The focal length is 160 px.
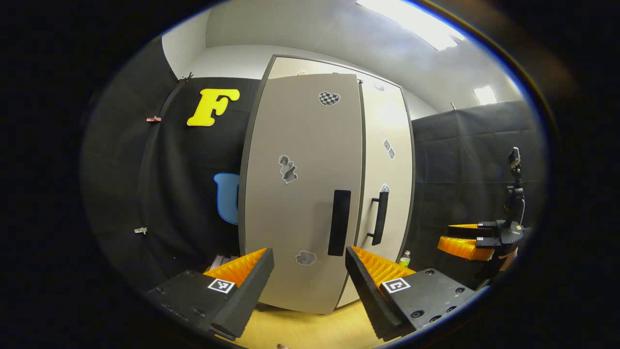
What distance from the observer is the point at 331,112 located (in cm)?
34.9

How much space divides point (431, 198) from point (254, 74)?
1.858 meters

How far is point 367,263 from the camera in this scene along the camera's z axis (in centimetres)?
11.0

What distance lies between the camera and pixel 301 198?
0.345 meters

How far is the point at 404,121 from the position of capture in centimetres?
47.8

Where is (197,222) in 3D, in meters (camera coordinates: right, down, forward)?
(-0.649, 0.304, 0.697)

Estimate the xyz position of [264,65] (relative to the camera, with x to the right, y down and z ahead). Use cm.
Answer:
(-37.6, -105.5, 93.6)

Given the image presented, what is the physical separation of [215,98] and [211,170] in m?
0.561

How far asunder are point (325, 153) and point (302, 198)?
0.127 m

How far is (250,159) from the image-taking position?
1.216 ft

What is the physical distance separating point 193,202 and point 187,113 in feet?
2.087

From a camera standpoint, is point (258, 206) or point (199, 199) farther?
point (199, 199)

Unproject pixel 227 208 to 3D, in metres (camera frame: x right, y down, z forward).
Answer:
(-0.472, 0.210, 0.795)

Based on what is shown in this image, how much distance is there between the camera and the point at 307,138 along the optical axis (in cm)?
35.3

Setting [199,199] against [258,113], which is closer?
[258,113]

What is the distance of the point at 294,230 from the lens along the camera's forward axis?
0.341 meters

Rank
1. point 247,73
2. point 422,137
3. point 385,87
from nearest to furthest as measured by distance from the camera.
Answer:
point 385,87 → point 247,73 → point 422,137

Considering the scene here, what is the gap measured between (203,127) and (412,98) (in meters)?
2.579

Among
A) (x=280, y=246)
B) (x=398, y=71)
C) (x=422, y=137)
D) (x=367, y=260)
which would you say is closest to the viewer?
(x=367, y=260)

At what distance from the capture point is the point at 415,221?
1.122 m

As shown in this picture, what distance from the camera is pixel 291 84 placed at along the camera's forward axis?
373 millimetres

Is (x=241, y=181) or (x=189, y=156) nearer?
(x=241, y=181)

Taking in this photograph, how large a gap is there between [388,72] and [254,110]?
2.100m
